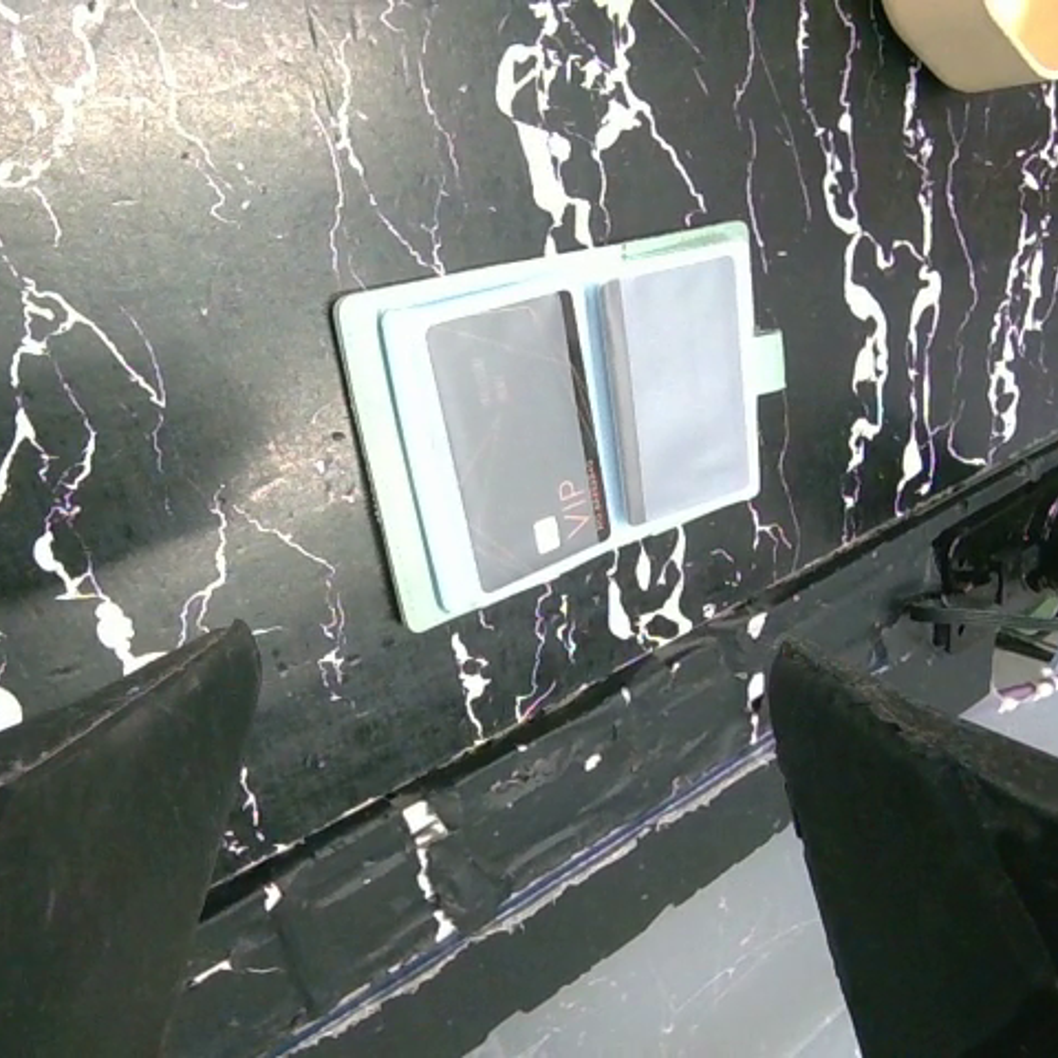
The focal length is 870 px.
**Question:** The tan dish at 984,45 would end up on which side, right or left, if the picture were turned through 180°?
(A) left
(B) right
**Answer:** A

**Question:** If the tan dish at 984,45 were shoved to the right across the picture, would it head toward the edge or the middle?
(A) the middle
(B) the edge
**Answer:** B

